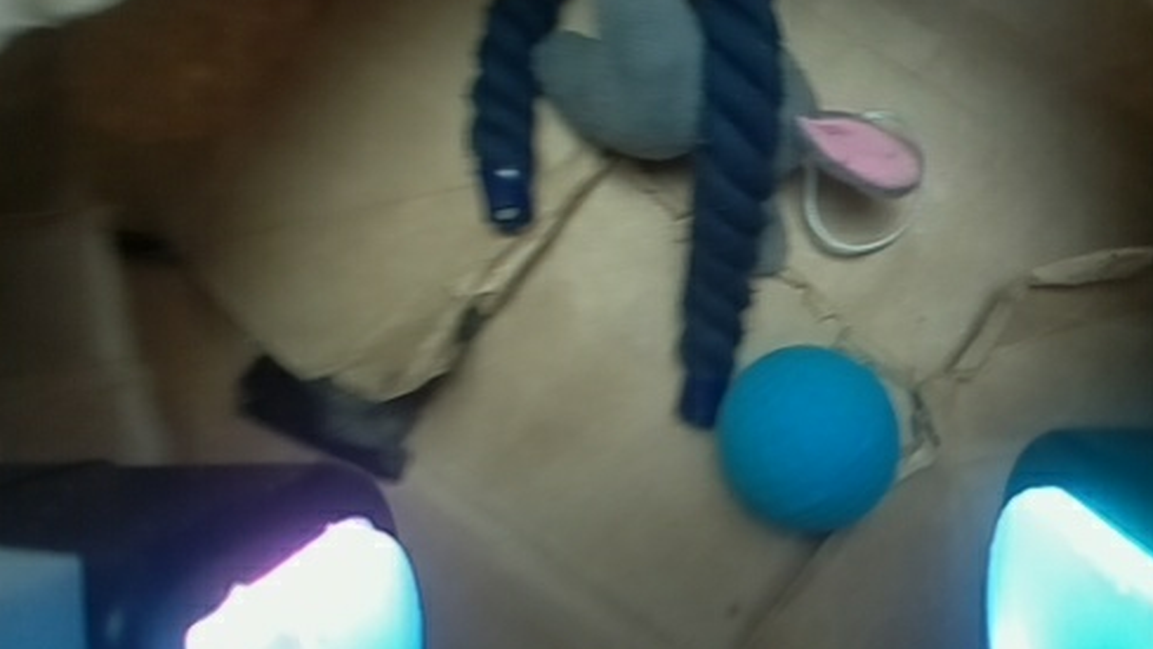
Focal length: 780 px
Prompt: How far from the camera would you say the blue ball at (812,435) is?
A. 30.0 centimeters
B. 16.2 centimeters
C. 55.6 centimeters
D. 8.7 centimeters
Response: B

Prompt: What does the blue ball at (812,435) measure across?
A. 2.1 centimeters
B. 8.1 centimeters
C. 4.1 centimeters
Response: C

